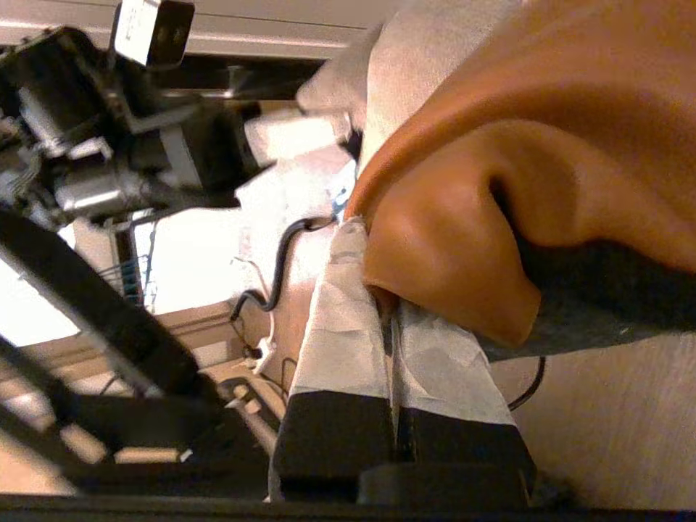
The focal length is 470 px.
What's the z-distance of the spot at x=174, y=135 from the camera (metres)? Looks like 0.263 m.
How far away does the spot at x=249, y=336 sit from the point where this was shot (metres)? It's roughly 1.593 m from the lens.
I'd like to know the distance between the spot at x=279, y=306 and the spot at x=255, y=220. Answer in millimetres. Approximately 284 mm.
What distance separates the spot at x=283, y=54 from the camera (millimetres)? It's roughly 643 mm from the lens.
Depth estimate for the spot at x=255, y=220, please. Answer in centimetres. Approximately 145.7 cm.
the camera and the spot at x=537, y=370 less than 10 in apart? No.
